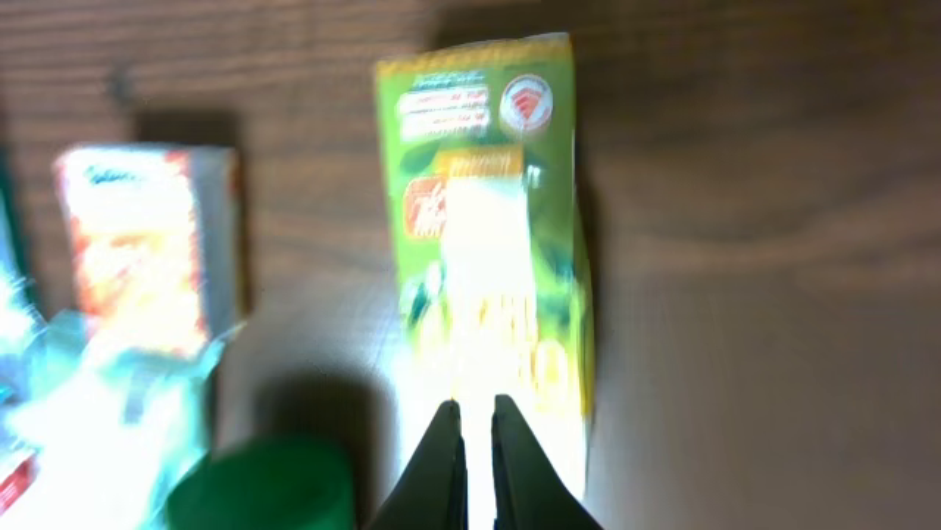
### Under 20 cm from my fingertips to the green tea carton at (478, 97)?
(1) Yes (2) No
1

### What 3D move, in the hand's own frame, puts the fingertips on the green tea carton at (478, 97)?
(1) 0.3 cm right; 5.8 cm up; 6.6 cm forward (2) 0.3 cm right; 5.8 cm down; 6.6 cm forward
1

